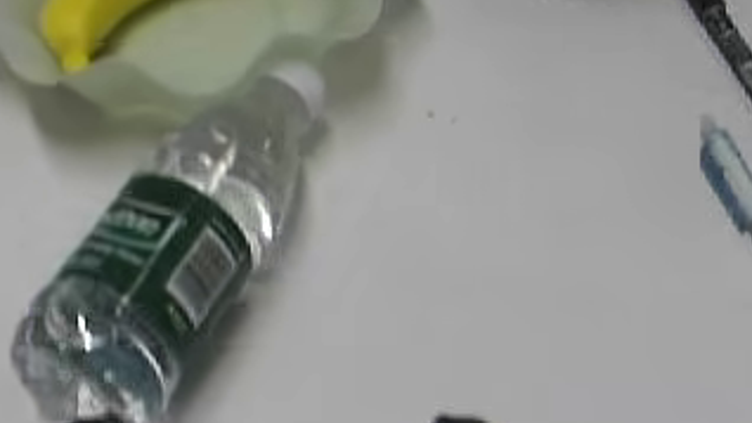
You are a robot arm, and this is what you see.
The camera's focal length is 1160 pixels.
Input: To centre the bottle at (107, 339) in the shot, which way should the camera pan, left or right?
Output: Left
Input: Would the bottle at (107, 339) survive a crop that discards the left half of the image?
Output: No
